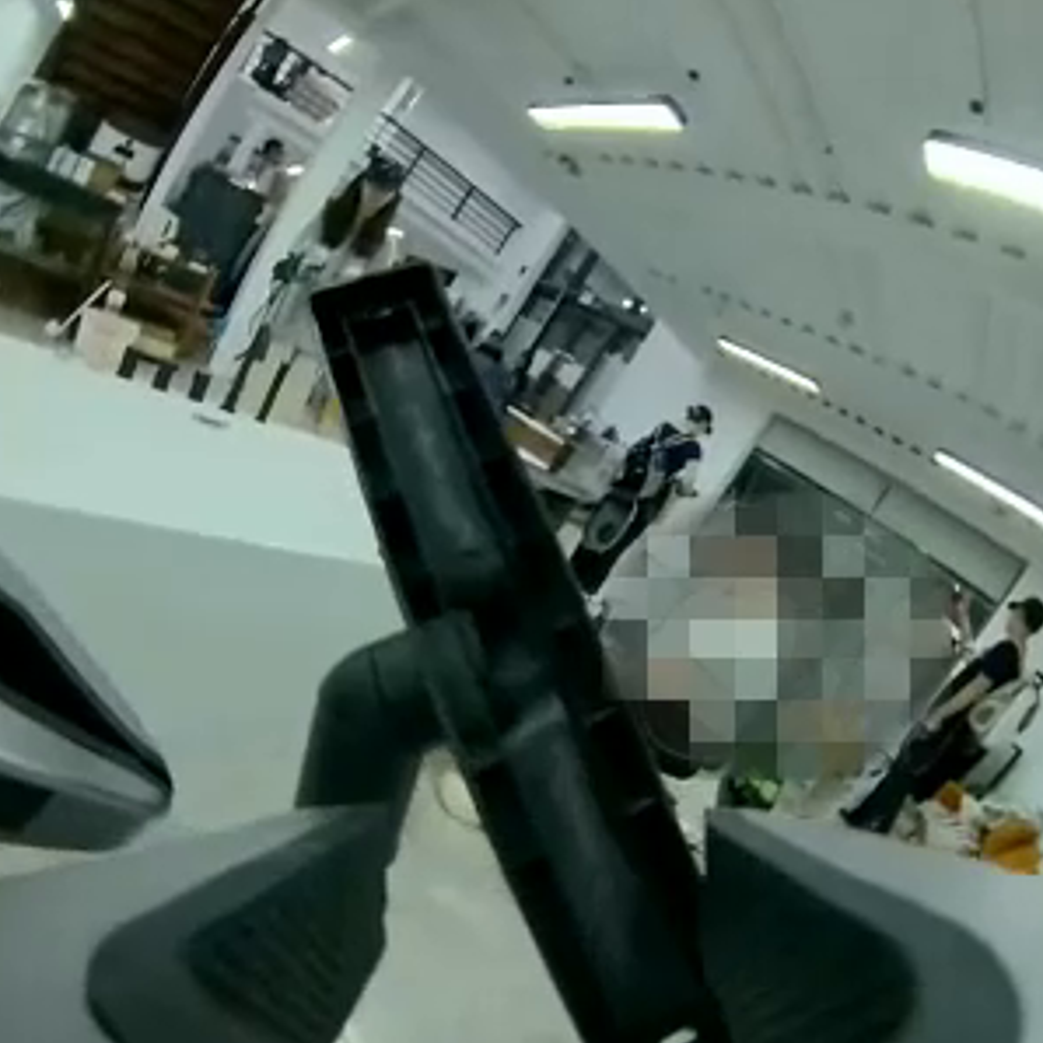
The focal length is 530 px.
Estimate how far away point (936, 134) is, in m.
1.259
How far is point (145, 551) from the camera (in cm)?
75.6
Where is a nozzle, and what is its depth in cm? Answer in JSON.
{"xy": [505, 663], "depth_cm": 14.2}
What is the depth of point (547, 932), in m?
0.127
